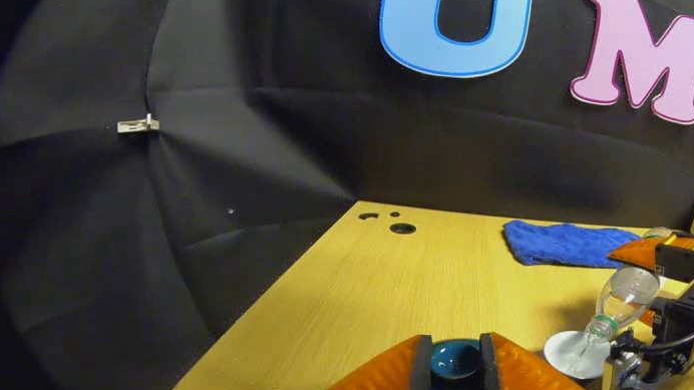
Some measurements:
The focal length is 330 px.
What is the depth value of point 561,80?
48.2 centimetres

Quick one: depth of point 340,87?
63.7 centimetres

how far is it the blue cloth at pixel 564,241 to the teacup lid at pixel 455,361
54.7 centimetres

